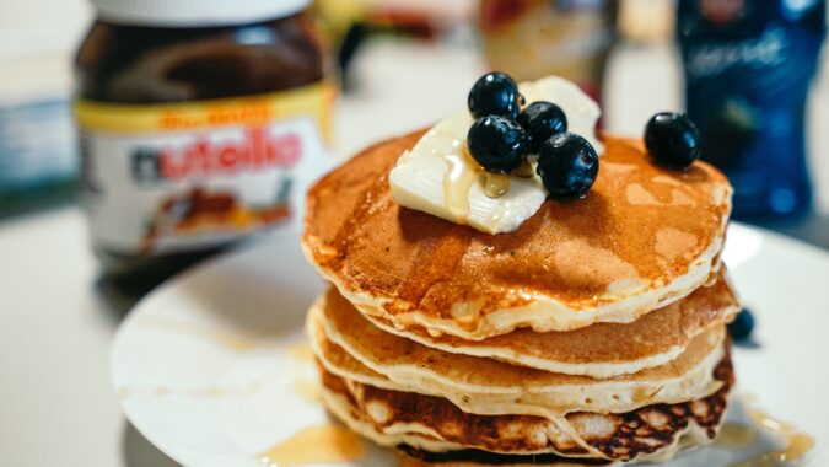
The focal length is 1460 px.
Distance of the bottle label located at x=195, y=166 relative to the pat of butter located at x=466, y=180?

My estimate is 13.5 centimeters.

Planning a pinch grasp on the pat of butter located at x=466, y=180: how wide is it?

3.2 centimeters, roughly.

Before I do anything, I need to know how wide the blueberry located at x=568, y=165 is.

Around 1.5 centimeters across.

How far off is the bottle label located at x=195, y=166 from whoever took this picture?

I'd say 46.1 centimeters.

